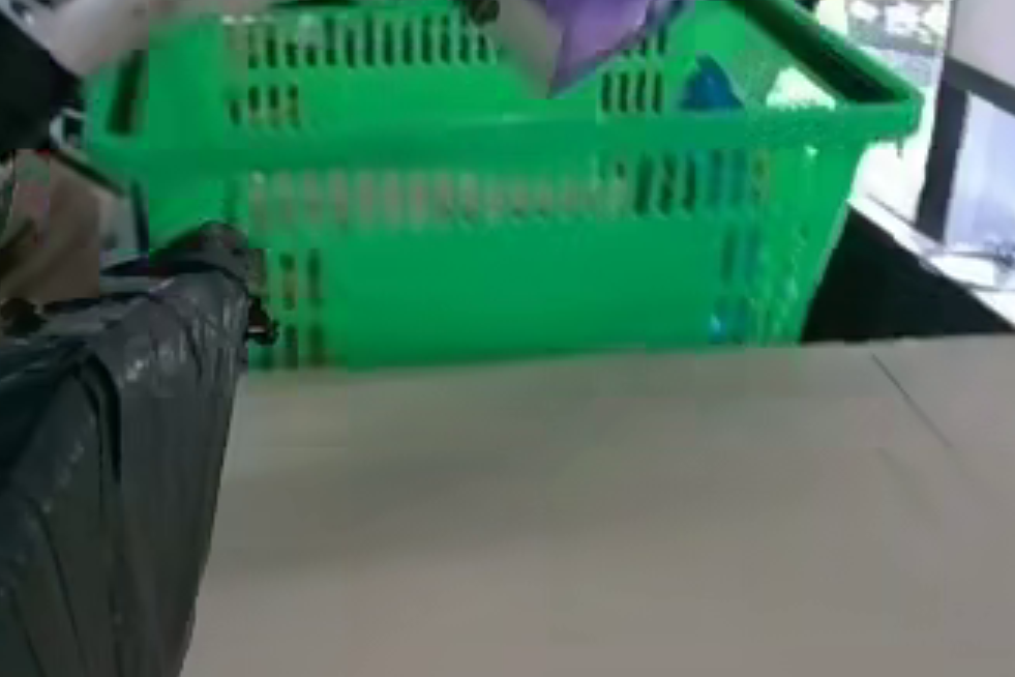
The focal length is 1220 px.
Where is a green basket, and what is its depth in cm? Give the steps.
Pixel: (473, 212)
Opposite edges: (144, 194), (860, 152)
Size in the image = √((860 - 144)² + (194 - 152)²) = 717 px
Physical size ≈ 34.6 cm
Depth = focal length × physical size / size in the image = 1220 × 34.6 / 717 = 58.9 cm
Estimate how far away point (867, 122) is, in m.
0.601
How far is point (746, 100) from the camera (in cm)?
74.3
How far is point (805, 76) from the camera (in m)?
0.689
